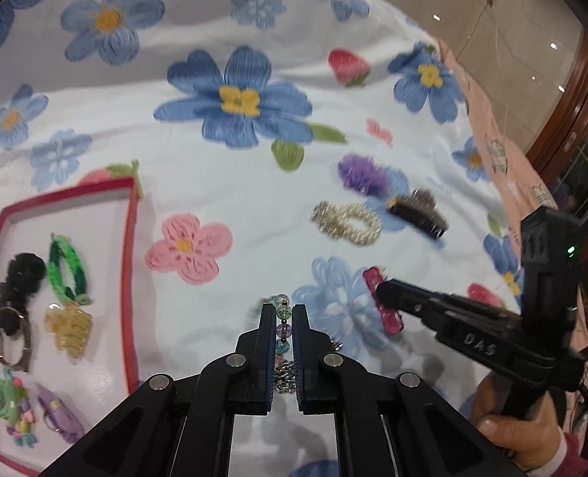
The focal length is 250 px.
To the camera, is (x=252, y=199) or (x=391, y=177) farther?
(x=391, y=177)

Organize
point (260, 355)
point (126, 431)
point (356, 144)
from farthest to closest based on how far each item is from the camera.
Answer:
1. point (356, 144)
2. point (260, 355)
3. point (126, 431)

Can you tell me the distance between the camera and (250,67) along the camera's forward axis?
1.290ft

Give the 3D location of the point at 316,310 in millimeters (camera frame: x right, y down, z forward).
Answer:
(20, 64, 217)

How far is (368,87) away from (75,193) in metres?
0.624

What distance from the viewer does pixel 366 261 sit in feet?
0.880

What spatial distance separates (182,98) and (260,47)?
19.0 centimetres

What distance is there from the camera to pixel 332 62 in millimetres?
458

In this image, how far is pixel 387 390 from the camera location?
0.064 meters

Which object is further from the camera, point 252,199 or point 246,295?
point 252,199

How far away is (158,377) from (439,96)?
0.770m

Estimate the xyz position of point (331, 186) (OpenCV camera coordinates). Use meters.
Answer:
(0.051, -0.071, 0.335)

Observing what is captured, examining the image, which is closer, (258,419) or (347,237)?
(258,419)

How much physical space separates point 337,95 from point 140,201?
0.466 meters

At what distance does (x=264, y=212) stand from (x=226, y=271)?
0.082 meters

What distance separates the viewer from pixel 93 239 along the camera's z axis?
192mm

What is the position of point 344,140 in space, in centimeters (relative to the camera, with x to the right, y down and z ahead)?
(9.4, -18.3, 43.2)

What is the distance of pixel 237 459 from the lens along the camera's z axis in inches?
4.52

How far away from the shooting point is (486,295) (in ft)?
0.977

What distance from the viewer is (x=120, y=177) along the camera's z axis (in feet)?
0.706

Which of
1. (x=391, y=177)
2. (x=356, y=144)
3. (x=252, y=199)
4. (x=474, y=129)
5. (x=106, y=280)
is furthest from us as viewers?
(x=474, y=129)

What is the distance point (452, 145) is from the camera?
0.534 metres

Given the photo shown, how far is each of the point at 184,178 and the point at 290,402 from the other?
254mm
